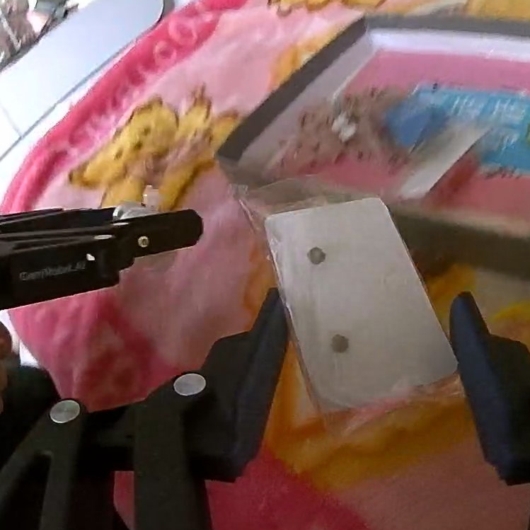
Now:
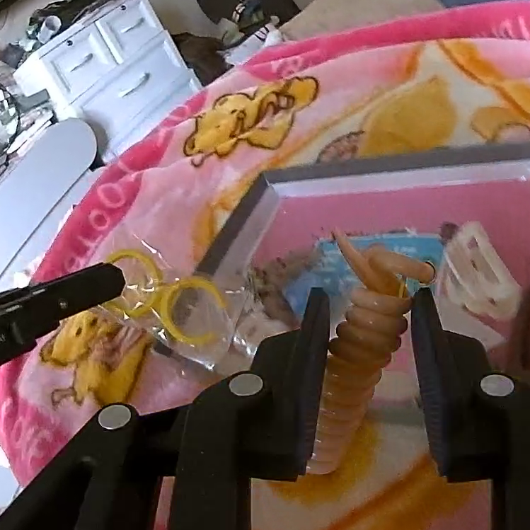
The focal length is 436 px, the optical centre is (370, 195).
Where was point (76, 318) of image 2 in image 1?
[118, 142]
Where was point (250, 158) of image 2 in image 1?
[343, 14]
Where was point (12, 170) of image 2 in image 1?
[68, 22]
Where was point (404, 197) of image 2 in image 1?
[514, 65]
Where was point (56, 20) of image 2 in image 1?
out of view
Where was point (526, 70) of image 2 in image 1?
out of view
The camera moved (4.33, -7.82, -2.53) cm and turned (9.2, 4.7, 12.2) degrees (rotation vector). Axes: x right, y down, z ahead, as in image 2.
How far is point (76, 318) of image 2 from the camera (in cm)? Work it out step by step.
Same point in image 1: (118, 142)
Lens distortion: too large to triangulate
Estimated depth: about 42.7 cm
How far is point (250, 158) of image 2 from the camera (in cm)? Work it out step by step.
Same point in image 1: (343, 14)
Lens distortion: too large to triangulate
Estimated depth: about 56.0 cm
